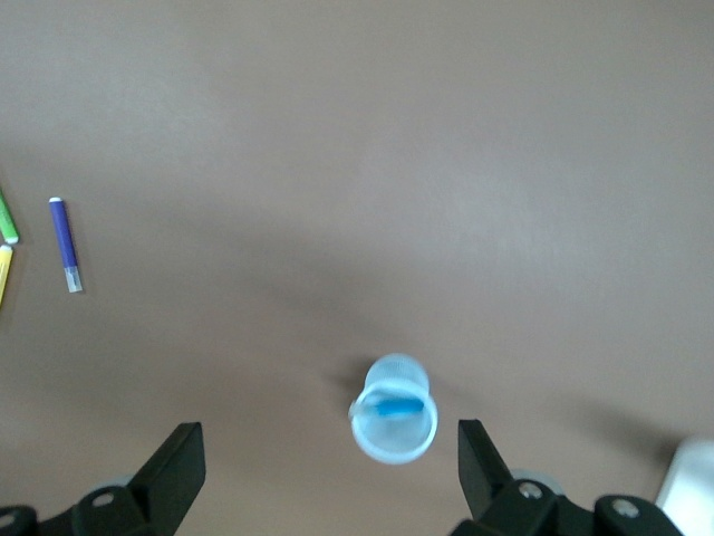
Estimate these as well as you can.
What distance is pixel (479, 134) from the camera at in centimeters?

51.2 centimeters

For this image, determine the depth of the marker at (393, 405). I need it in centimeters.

52.9 centimeters

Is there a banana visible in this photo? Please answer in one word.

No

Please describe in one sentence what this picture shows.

The picture shows a plain greyish-beige surface with a translucent light blue cup near the bottom, green, yellow and blue pen-like objects at the left, a white object at the lower right, and the black fingers of a gripper along the bottom edge.

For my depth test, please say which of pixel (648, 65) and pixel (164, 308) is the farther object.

pixel (164, 308)

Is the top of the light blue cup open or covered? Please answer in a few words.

Its top is open.

